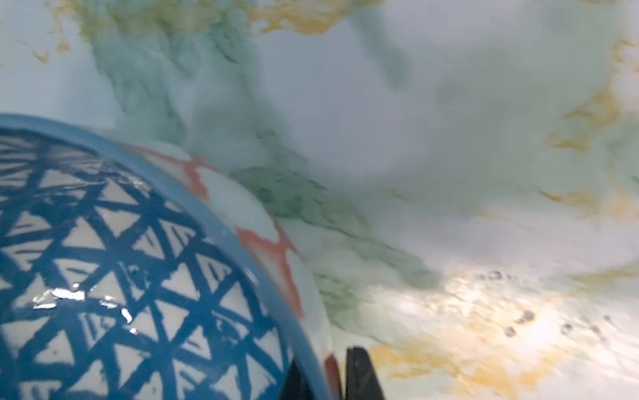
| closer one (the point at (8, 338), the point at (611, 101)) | the point at (611, 101) |
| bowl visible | YES |
